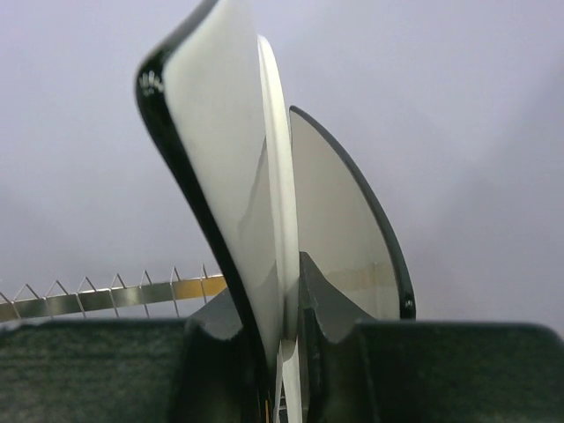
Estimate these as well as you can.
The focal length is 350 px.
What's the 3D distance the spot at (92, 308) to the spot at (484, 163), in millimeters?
around 473 millimeters
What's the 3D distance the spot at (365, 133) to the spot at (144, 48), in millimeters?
around 263 millimeters
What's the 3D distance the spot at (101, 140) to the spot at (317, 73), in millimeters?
around 278 millimeters
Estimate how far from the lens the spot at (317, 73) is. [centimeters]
around 37 centimeters
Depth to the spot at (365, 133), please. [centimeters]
around 40 centimeters
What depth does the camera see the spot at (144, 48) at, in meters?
around 0.37 meters
